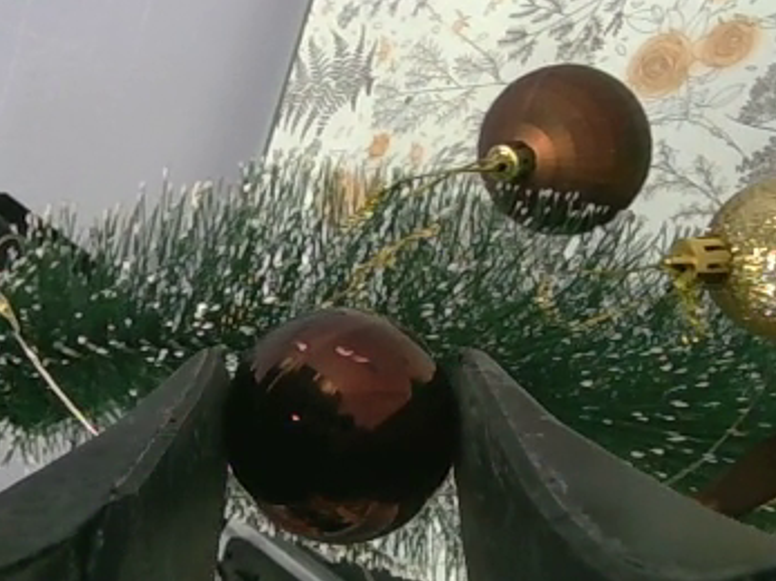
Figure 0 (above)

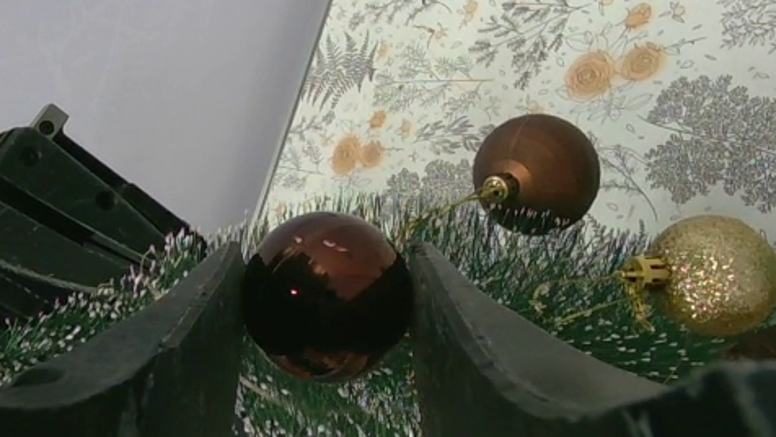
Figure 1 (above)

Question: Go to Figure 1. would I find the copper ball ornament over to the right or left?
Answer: right

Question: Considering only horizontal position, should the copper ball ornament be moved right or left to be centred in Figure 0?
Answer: left

